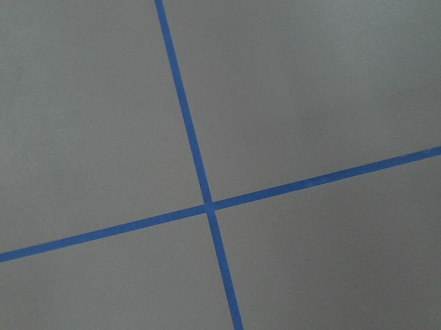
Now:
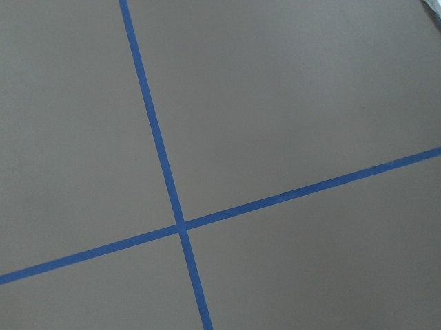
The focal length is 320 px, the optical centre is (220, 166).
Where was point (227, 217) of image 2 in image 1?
[255, 199]
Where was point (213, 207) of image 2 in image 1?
[242, 188]
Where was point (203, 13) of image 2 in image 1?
out of view
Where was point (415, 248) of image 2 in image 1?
out of view
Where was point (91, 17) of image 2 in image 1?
out of view
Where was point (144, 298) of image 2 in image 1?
[170, 275]
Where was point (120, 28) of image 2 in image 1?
out of view
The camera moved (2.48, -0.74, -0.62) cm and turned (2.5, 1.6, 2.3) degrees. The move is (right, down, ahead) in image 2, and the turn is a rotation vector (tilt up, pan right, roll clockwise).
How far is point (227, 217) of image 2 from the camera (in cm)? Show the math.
Match in image 1: (255, 199)
Lens distortion: small
Without the rotation = (255, 199) rotated by (-2.5, -1.6, -2.3) degrees = (248, 212)
Shift in x = 248 - 227 = 21 px
Pixels from centre = 248 - 220 = 28 px
Depth = (focal length × move right - pixels from centre × move ahead) / shift = (320 × 2.48 - 28 × (-0.62)) / 21 = (793.6 - (-17.36)) / 21 = 810.96 / 21 = 38.6 cm
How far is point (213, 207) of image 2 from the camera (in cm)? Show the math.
Match in image 1: (242, 188)
Lens distortion: small
Without the rotation = (242, 188) rotated by (-2.5, -1.6, -2.3) degrees = (234, 201)
Shift in x = 234 - 213 = 21 px
Pixels from centre = 234 - 220 = 14 px
Depth = (focal length × move right - pixels from centre × move ahead) / shift = (320 × 2.48 - 14 × (-0.62)) / 21 = (793.6 - (-8.68)) / 21 = 802.28 / 21 = 38.2 cm
